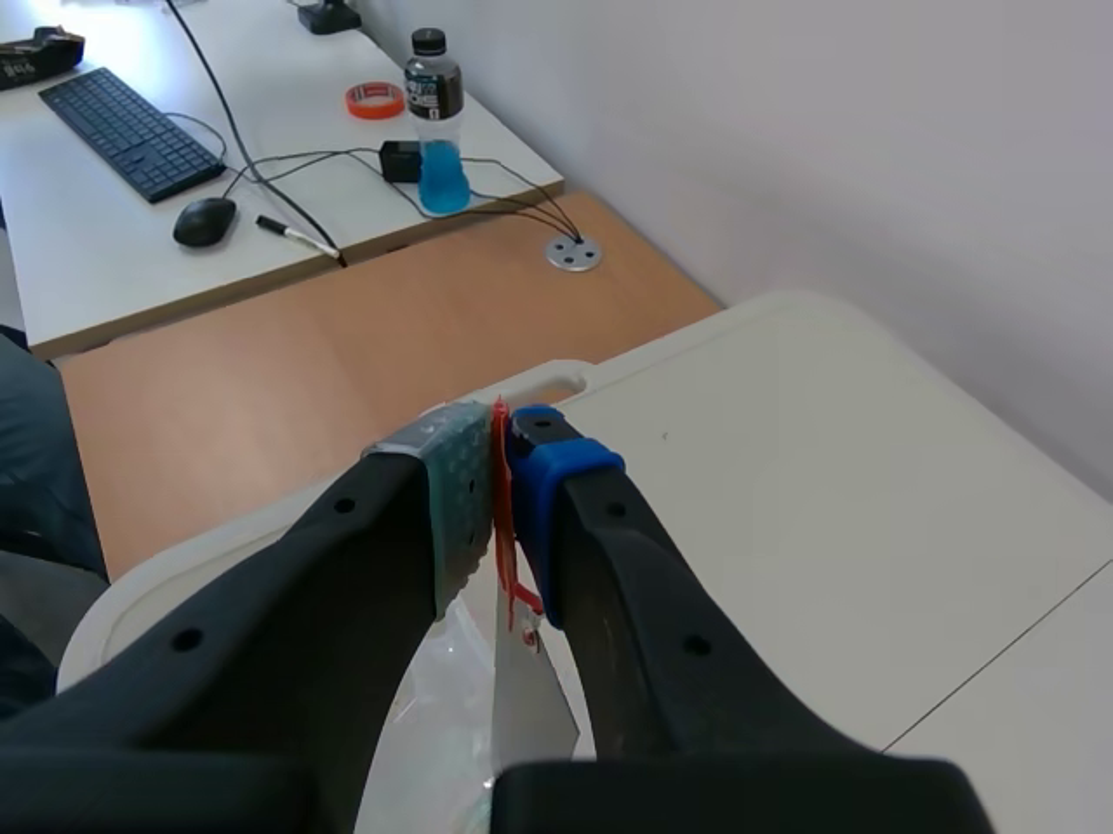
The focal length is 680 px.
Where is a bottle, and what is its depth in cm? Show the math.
Position in the image: (437, 122)
Edges: (413, 123), (460, 119)
Span in pixels = √((460 - 413)² + (123 - 119)²) = 47 px
True span ≈ 5.8 cm
Depth = focal length · true span / span in pixels = 680 · 5.8 / 47 = 83.9 cm
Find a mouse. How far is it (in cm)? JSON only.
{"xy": [204, 219], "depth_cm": 85.0}
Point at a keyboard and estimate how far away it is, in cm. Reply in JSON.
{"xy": [129, 129], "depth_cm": 99.5}
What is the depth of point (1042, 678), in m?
0.335
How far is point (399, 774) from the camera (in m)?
0.299
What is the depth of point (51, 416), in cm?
91.5
